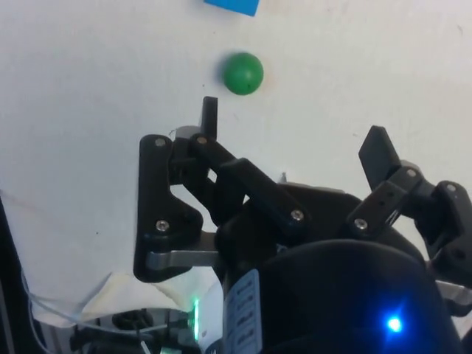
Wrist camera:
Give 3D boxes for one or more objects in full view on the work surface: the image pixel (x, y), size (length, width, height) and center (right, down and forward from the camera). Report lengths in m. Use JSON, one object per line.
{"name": "green ball", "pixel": [243, 72], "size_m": [0.041, 0.037, 0.039], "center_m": [0.007, -0.114, 0.483]}

